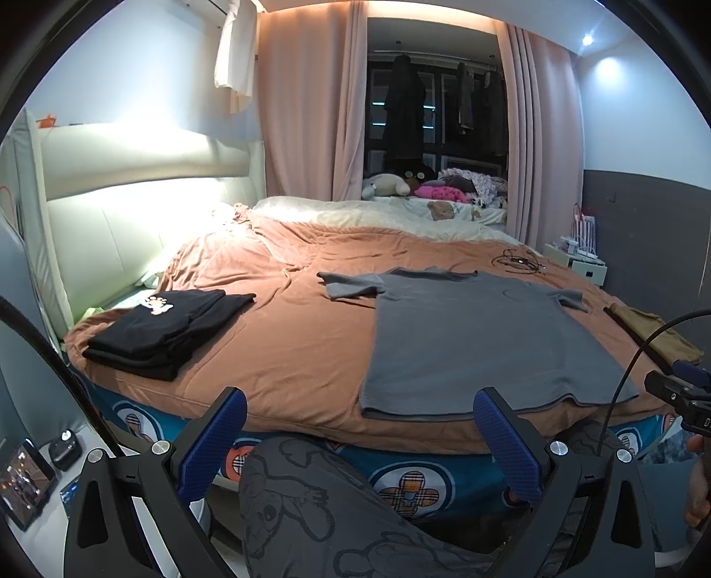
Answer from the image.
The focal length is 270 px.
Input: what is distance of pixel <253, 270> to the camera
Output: Pixel <253, 270> sits 0.85 m from the camera.
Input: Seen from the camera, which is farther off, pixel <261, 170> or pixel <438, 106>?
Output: In terms of distance to the camera, between pixel <261, 170> and pixel <438, 106> the larger belongs to pixel <438, 106>.
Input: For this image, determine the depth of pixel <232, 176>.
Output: The camera depth at pixel <232, 176> is 1.39 m.
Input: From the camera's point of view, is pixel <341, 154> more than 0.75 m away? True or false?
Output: true
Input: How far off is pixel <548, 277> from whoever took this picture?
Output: The distance between the lens and pixel <548, 277> is 0.88 m.
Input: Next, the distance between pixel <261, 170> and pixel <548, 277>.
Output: The actual distance between pixel <261, 170> and pixel <548, 277> is close to 1.82 m.
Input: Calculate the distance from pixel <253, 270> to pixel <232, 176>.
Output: In the real scene, pixel <253, 270> and pixel <232, 176> are separated by 0.96 m, point to point.
